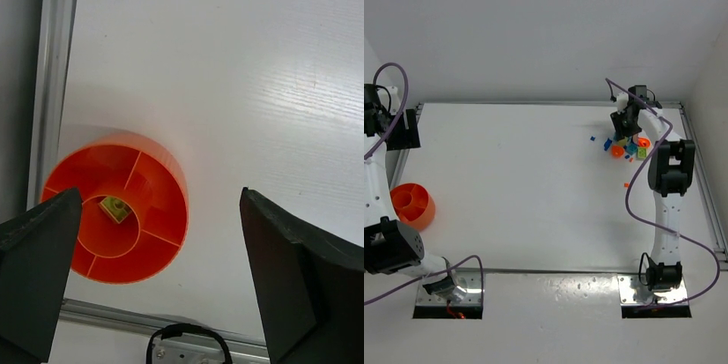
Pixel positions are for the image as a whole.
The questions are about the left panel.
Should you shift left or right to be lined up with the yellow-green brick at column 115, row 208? Left.
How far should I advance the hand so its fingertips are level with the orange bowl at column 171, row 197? 13.6 cm.
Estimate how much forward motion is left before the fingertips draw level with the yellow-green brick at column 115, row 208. 11.3 cm.
